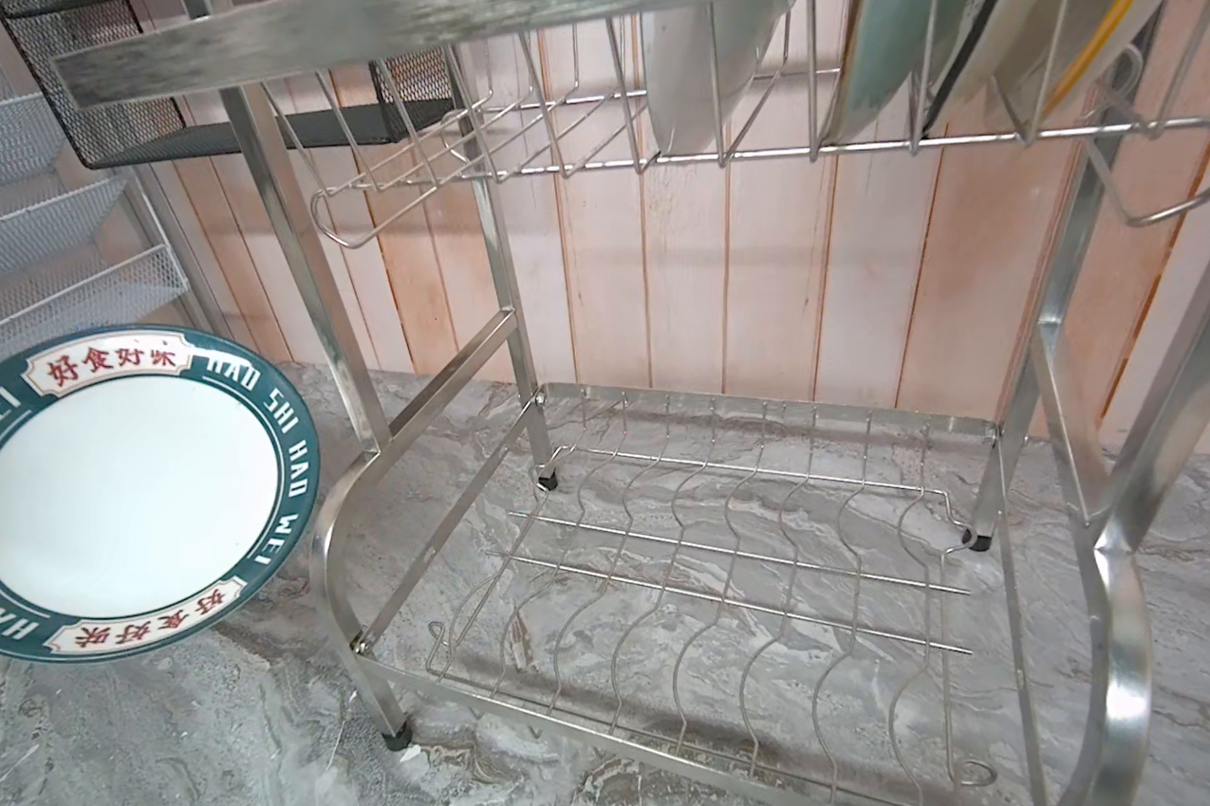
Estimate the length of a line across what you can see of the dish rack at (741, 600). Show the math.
Real span ≈ 33.7 cm
Edges: (94, 47), (1199, 433)
Apparent span = √((1199 - 94)² + (433 - 47)²) = 1170 px
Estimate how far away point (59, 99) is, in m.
0.55
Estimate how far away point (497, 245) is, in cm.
42.3
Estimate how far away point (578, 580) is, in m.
0.46
